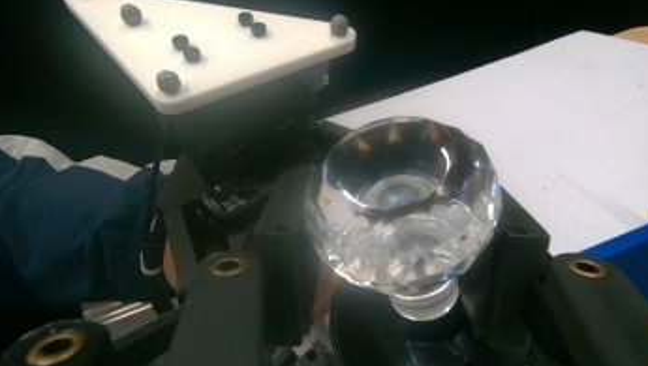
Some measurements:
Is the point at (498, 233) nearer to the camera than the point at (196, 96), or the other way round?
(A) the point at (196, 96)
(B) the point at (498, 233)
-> B
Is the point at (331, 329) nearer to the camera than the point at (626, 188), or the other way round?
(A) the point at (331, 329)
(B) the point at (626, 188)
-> A
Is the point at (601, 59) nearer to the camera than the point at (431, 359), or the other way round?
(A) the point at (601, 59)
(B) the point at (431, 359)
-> B
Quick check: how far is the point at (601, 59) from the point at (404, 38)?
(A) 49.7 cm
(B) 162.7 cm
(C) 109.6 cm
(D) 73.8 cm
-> D
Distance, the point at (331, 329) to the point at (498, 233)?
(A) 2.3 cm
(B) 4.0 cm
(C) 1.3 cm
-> B
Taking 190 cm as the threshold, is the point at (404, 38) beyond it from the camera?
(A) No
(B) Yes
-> A
